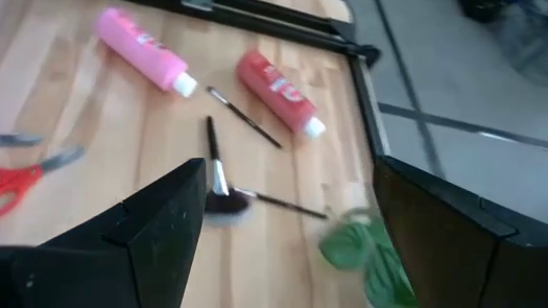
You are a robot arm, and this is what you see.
Scanning sideways across the image, starting from which edge, left or right, would the white cap at (185, 84) turn up later?
right
To put the white cap at (185, 84) dead centre, is aiming the camera a bit more to the right the correct fix?
no
